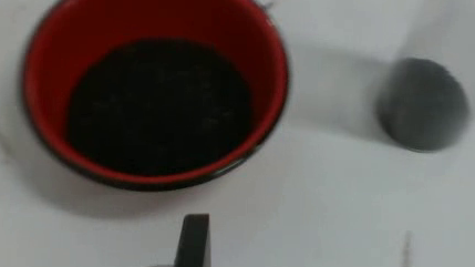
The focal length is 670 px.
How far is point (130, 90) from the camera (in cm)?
41.3
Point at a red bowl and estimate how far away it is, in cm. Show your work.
Position in the image: (154, 78)
Opposite edges: (23, 78), (288, 78)
Span in pixels = 288 - 23 = 265 px
Physical span ≈ 15.0 cm
Depth = focal length × physical span / span in pixels = 670 × 15.0 / 265 = 37.9 cm
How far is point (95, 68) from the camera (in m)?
0.431
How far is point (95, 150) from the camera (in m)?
0.391
